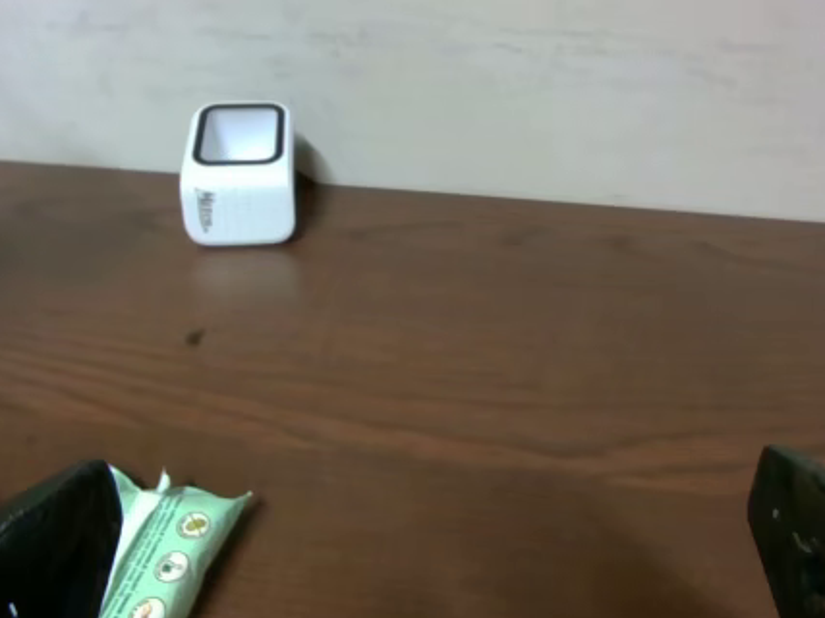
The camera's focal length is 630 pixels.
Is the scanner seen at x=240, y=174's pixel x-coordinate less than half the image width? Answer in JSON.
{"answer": "yes"}
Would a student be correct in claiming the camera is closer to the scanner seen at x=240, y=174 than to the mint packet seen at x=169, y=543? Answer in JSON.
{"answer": "no"}
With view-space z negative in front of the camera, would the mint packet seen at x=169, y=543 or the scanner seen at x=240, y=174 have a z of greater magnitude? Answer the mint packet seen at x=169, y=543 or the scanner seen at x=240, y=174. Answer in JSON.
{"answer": "the scanner"}
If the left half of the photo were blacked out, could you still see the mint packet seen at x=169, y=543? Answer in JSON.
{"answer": "no"}
